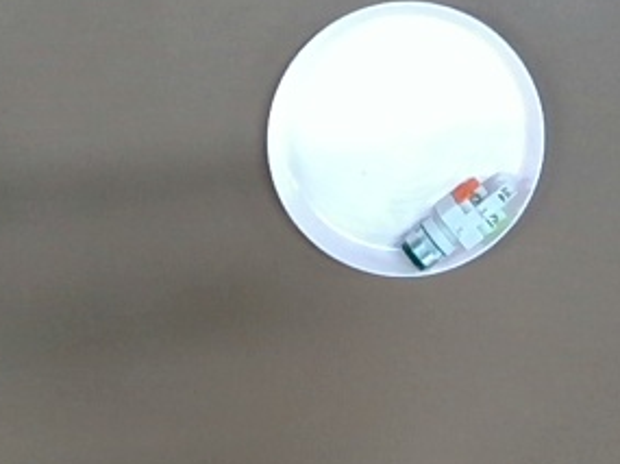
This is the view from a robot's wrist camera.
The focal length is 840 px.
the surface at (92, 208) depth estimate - 59.8 centimetres.
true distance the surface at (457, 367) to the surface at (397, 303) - 6.5 centimetres.
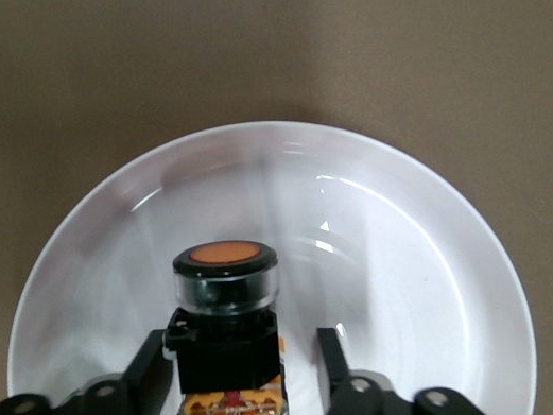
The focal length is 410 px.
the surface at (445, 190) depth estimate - 14.1 centimetres.
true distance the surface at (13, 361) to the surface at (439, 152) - 17.3 centimetres.
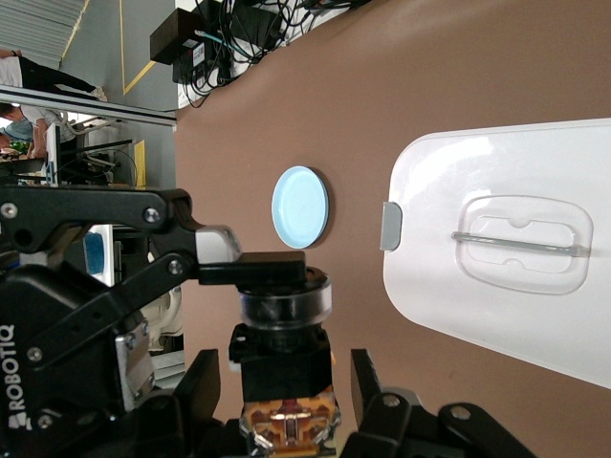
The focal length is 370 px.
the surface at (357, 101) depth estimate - 71.6 centimetres.
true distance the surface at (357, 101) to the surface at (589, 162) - 45.7 centimetres.
